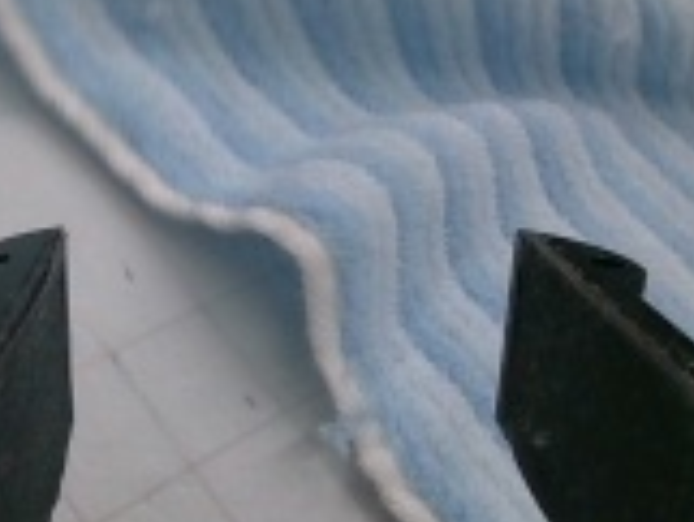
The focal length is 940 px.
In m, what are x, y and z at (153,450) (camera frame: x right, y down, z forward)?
(-0.030, 0.029, 0.141)

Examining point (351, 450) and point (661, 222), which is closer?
point (351, 450)

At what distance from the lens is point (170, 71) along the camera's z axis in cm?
19.4

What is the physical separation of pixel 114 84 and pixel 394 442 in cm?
9.0

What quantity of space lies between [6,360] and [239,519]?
7.5cm

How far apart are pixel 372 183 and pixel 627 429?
0.101 metres

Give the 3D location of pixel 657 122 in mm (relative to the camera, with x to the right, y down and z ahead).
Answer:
(74, -34, 241)

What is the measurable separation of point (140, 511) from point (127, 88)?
90 millimetres

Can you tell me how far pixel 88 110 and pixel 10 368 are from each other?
11.6 cm

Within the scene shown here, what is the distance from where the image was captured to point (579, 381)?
0.303 ft

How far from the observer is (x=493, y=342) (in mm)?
180

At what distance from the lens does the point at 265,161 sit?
18.8 cm

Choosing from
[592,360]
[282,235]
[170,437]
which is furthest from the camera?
[282,235]

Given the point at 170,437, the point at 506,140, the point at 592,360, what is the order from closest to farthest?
the point at 592,360 < the point at 170,437 < the point at 506,140

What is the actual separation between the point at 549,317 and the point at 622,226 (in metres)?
0.126

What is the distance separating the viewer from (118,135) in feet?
0.590

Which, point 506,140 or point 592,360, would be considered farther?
point 506,140

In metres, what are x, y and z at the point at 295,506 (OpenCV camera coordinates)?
(-0.008, 0.038, 0.144)

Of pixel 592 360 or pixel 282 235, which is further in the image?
pixel 282 235

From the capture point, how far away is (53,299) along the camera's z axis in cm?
9.1

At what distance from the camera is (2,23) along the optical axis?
18.1 centimetres

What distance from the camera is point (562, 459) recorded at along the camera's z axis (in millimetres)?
95

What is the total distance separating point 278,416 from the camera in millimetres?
154
